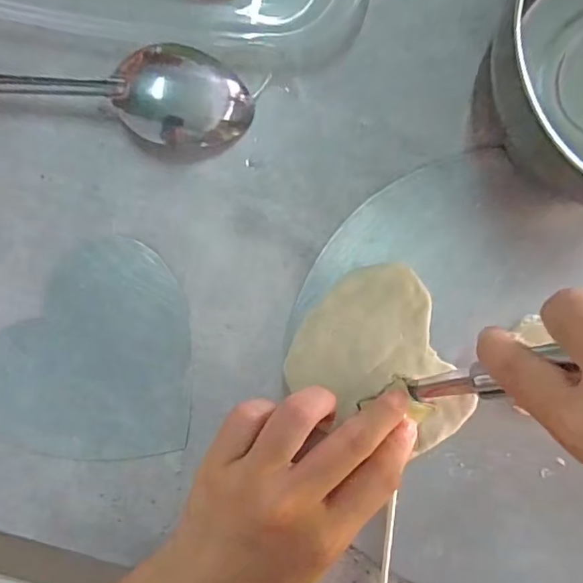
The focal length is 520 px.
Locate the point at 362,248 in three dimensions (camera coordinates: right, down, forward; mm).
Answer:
(31, -17, 248)

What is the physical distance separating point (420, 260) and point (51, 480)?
203mm

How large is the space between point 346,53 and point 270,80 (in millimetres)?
36

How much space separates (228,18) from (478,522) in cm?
26.0

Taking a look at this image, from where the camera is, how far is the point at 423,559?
242 mm

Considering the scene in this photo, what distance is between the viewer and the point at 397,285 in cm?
24.4

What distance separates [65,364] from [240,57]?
16.1 cm

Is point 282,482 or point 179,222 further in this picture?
point 179,222

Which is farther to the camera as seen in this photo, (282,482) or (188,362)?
(188,362)

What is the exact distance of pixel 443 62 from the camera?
0.840ft

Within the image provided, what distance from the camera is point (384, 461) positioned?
0.210 m

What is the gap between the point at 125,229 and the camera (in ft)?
0.791

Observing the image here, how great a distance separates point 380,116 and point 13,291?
7.35 inches

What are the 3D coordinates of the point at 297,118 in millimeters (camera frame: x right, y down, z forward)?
(1, -75, 250)

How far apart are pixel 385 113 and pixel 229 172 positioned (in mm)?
75

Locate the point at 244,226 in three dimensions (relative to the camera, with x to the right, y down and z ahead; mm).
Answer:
(-23, -28, 245)

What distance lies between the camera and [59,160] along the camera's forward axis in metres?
0.241

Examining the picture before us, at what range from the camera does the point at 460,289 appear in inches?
9.88

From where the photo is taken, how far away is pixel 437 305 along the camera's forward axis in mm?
250

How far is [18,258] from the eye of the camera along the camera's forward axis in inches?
9.36
